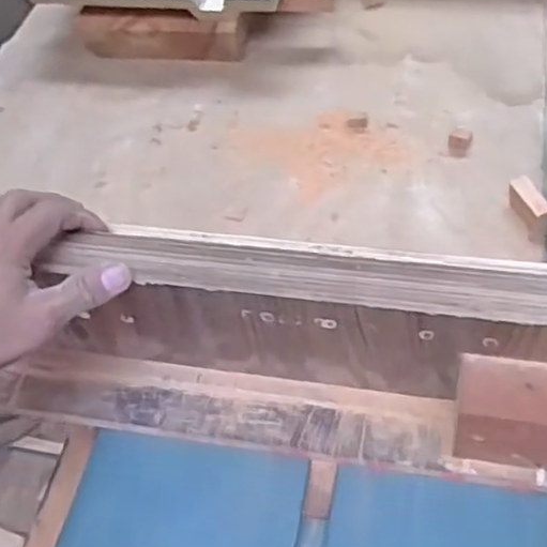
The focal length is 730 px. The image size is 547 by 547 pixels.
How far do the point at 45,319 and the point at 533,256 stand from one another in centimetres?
35.5

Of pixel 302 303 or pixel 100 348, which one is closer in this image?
pixel 302 303

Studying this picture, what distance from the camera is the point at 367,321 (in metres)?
0.436

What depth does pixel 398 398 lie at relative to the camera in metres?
0.498

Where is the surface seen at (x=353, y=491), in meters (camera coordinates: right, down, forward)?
(0.053, 0.143, 0.482)

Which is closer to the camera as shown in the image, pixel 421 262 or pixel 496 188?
pixel 421 262

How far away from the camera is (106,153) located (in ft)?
2.216

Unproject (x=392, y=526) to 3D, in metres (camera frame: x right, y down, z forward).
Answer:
(0.076, 0.162, 0.470)

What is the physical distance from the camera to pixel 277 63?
734 mm

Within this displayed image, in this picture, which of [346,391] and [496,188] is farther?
[496,188]

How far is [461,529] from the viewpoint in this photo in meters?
0.464

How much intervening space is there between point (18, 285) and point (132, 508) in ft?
0.568

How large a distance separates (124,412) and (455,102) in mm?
407

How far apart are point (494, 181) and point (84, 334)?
0.349m

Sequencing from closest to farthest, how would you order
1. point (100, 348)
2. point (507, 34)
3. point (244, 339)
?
point (244, 339) → point (100, 348) → point (507, 34)

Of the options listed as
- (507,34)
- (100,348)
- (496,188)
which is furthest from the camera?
(507,34)

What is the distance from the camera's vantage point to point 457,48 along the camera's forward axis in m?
0.723

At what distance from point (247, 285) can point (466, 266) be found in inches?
5.23

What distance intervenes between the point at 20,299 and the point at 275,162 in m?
0.293

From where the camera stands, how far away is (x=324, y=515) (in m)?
0.482

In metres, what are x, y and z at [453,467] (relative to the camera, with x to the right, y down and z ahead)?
(0.116, 0.125, 0.472)

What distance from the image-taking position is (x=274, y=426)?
502 mm

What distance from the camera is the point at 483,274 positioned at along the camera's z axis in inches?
17.04
